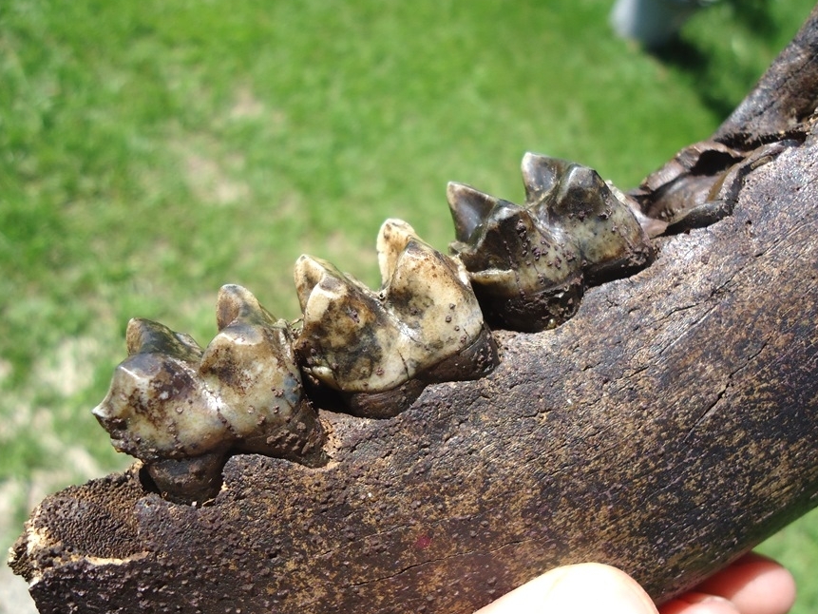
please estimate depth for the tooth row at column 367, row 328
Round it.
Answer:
about 14 cm
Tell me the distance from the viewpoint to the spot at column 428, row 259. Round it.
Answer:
about 14 cm
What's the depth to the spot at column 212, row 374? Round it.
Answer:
about 13 cm
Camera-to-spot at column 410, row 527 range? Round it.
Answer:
about 14 cm
